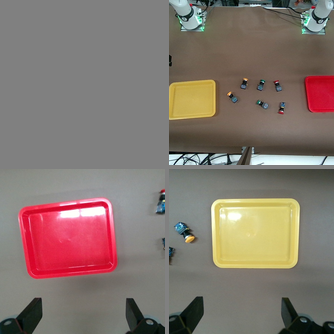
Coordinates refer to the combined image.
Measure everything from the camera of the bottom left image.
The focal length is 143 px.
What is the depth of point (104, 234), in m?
0.527
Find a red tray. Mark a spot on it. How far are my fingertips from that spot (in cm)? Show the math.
Where the fingertips would meet: at (84, 301), depth ≈ 16.4 cm
Red tray: at (68, 238), depth ≈ 53.4 cm
Ahead = object depth - fingertip depth = 53.4 - 16.4 = 37.0 cm
Right of the fingertips ≈ -8.4 cm
Down from the fingertips ≈ -9.6 cm
Total distance = √(ahead² + right² + down²) = √(37.0² + (-8.4)² + (-9.6)²) = 39.1 cm
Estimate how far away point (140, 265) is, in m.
0.539
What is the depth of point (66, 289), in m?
0.563
